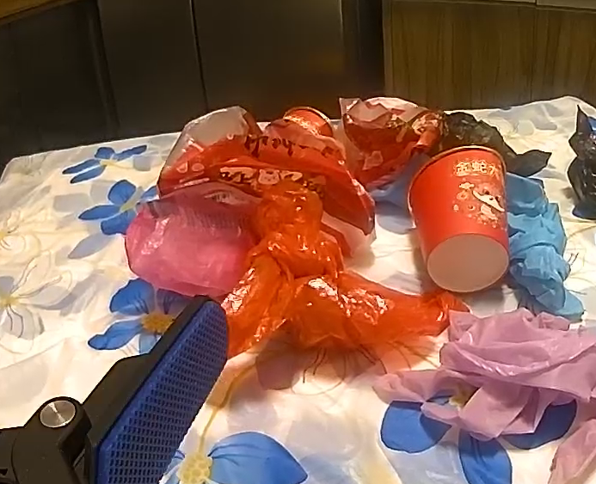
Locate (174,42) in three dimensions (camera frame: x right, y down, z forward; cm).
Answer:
(-30.3, -43.8, 114.5)

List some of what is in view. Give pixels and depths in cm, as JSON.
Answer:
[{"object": "purple glove", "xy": [559, 380], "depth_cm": 22.9}]

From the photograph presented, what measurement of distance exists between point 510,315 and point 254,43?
925 millimetres

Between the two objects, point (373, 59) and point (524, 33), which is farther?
point (373, 59)

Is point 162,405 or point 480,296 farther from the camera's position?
point 480,296

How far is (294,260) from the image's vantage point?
28.4 centimetres

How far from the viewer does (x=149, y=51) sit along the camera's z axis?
119.7cm

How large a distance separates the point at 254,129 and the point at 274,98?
76.9 cm

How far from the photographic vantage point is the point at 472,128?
38.7cm

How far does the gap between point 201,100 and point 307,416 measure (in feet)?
3.401

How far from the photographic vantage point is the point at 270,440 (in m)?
0.258

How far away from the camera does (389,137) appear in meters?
0.395

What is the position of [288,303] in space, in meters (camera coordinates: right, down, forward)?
(-0.006, 0.031, 0.272)

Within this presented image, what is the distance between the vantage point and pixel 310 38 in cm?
98.2

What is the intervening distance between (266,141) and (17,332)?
8.77 inches

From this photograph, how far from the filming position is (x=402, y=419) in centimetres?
26.3

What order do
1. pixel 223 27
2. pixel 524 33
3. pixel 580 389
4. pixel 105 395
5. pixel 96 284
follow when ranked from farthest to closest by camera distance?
1. pixel 223 27
2. pixel 524 33
3. pixel 96 284
4. pixel 580 389
5. pixel 105 395

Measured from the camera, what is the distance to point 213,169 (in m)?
0.314
